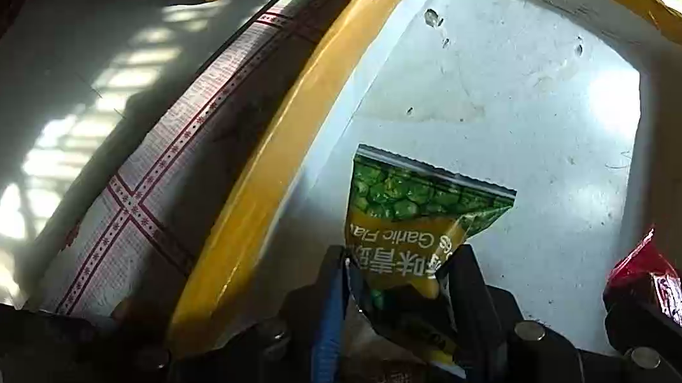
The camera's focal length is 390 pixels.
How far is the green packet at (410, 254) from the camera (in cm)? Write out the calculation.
Physical size ≈ 5.3 cm
Edge pixels: (385, 336), (437, 168)
Size in the image = √((437 − 385)² + (336 − 168)²) = 176 px
Depth = focal length × physical size / size in the image = 390 × 5.3 / 176 = 11.7 cm
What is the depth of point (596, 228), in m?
0.16
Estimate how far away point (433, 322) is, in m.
0.10
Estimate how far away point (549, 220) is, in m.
0.16
